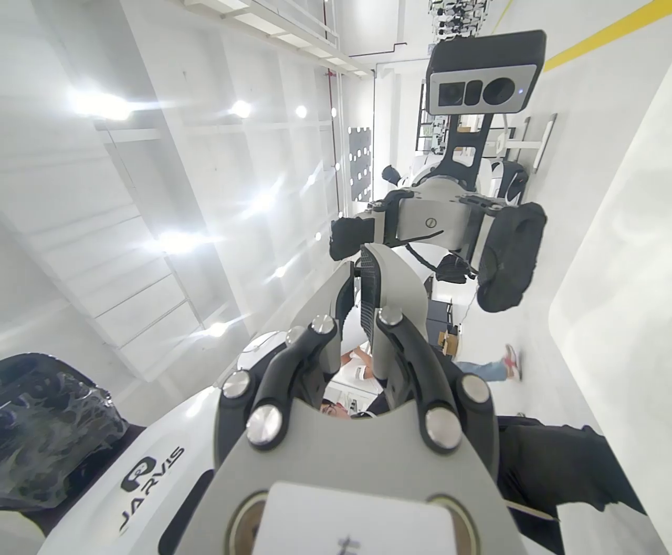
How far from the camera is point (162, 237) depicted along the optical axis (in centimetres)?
384.1

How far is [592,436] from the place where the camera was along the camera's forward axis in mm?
567

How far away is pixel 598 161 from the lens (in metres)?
1.440

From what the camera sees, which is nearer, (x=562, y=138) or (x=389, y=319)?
(x=389, y=319)

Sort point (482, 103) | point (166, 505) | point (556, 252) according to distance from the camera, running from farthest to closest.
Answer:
point (556, 252) > point (166, 505) > point (482, 103)

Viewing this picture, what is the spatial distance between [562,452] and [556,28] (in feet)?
11.322

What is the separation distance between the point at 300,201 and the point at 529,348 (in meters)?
5.262

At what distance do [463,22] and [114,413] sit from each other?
7.810 m

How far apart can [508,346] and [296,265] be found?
4811 millimetres

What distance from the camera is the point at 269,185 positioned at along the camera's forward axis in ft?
16.295

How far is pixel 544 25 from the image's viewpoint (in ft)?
8.170

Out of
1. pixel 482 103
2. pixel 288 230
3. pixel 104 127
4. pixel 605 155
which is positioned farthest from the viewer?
pixel 288 230

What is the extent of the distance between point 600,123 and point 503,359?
1.970 m

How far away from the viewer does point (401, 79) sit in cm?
612.6

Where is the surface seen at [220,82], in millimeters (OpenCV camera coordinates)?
(-2410, -3152, 4157)

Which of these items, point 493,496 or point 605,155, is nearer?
point 493,496

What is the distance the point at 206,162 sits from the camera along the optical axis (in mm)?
3965

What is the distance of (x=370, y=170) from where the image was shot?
288.54 inches

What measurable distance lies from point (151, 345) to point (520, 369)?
514.4 cm

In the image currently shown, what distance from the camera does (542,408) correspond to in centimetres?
156.7

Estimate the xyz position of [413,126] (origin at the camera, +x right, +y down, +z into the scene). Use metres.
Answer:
(1.591, -3.671, 6.418)

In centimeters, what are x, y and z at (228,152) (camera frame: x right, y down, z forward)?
(-233.5, -195.6, 426.2)
